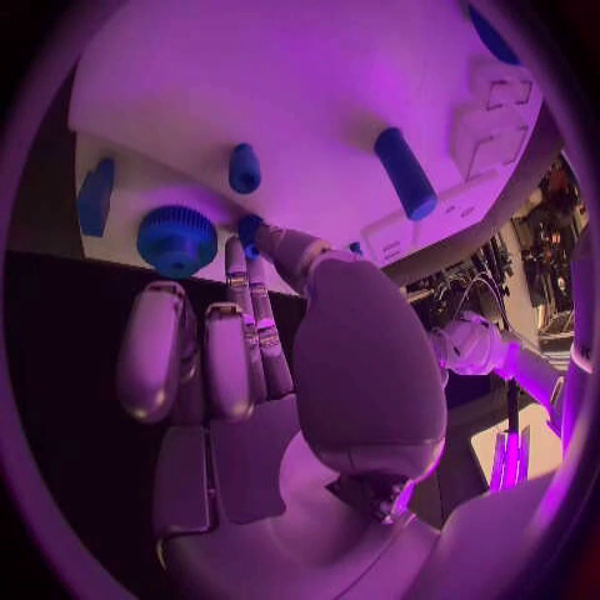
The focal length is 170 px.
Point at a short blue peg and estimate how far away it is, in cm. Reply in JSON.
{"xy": [244, 166], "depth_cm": 5.8}
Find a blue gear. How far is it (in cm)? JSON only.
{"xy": [176, 239], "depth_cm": 9.2}
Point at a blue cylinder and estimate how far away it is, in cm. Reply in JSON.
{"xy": [405, 173], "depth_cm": 5.9}
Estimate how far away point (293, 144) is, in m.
0.068
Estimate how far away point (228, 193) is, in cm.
8.7
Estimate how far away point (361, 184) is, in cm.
10.3
